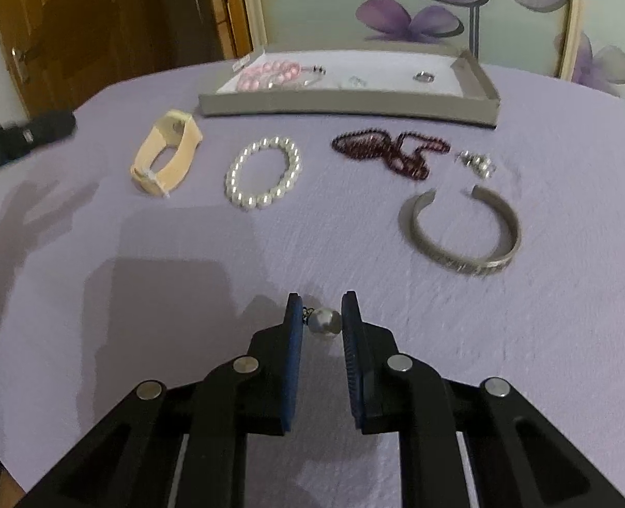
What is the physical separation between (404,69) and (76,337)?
0.429 metres

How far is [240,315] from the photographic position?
0.153m

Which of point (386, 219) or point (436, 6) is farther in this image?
point (436, 6)

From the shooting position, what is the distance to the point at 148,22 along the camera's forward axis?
4.246ft

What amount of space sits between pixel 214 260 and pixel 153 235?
2.25 inches

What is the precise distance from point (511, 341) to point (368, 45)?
405 mm

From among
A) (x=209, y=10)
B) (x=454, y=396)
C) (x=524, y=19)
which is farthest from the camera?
(x=209, y=10)

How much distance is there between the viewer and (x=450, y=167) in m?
0.208

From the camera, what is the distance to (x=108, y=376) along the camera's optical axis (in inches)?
5.30

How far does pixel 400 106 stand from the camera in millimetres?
247

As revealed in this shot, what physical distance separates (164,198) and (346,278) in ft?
0.501

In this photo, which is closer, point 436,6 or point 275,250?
point 275,250

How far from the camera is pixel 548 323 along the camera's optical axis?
125 millimetres

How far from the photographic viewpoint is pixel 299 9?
615 mm

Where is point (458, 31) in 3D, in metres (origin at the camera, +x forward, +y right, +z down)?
(0.566, 0.351, -0.525)

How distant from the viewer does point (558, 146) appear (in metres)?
0.215

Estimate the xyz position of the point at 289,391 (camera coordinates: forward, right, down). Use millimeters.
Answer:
(76, -6, 35)

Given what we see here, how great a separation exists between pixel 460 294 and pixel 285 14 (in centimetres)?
80.0

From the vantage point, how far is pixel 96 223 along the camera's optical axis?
214 millimetres

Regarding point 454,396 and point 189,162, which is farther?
point 189,162

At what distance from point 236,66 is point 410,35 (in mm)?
518

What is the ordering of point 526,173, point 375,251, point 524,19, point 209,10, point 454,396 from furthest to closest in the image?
point 209,10 > point 524,19 > point 526,173 > point 375,251 > point 454,396

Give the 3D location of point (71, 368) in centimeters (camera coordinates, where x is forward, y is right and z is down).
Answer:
(13.7, -13.9, 7.0)
